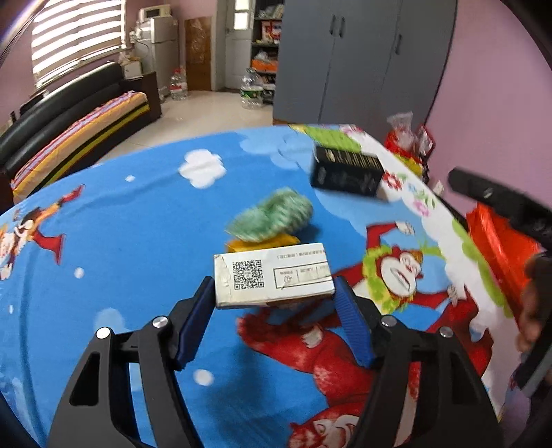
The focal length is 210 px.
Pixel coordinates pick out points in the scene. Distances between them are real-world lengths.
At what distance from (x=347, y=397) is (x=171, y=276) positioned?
0.168 m

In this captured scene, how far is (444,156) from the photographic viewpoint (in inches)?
33.41

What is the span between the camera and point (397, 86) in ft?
3.510

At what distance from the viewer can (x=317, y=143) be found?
1.053 feet

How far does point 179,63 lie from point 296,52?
88.27 inches

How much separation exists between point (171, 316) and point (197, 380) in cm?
7.6

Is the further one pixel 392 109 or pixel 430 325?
pixel 392 109

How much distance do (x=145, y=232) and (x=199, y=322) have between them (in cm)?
14.4

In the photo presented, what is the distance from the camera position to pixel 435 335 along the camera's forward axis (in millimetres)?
63

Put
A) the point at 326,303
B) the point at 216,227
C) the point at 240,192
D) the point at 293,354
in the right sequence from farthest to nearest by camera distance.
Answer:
the point at 240,192 > the point at 216,227 > the point at 326,303 > the point at 293,354

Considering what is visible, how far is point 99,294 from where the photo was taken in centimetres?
13.6

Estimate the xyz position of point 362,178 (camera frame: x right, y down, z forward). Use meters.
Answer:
(0.100, -0.056, 0.225)

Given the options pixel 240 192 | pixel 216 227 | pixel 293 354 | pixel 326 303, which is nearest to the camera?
pixel 293 354

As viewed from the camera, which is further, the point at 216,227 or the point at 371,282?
the point at 216,227

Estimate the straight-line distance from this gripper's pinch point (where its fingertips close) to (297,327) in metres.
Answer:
0.044

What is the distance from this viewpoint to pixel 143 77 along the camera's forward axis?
1315 mm

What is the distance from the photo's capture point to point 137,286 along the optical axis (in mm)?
149

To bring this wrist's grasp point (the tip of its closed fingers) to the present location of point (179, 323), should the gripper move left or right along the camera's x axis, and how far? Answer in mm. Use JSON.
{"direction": "left", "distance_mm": 38}

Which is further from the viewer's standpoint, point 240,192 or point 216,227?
point 240,192

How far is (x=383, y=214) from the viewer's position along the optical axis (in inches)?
8.92

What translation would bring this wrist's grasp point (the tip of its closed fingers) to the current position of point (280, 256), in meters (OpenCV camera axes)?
(0.004, -0.018, -0.010)

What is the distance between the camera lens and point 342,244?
196mm

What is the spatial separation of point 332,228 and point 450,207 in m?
0.459

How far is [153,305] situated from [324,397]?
14.7cm

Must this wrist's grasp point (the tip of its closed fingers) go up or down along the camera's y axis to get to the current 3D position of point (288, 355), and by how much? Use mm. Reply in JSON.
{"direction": "down", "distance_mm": 56}

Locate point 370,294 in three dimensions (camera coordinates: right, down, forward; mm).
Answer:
(82, 58, 162)

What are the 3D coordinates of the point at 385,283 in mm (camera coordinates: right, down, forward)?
(101, 52, 170)
